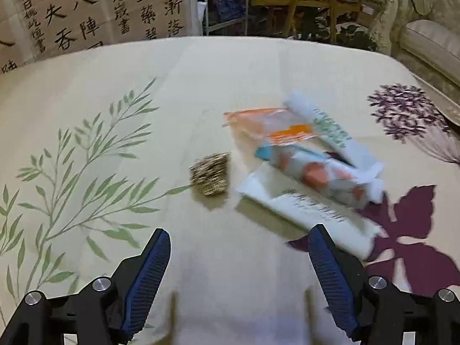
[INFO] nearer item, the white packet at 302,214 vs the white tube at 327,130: white packet
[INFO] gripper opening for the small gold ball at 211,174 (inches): 1.0
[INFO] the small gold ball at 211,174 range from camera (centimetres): 16.1
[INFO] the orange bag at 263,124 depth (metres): 0.203
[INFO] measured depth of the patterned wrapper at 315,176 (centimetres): 14.8
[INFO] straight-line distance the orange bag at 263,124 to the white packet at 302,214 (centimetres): 8.6
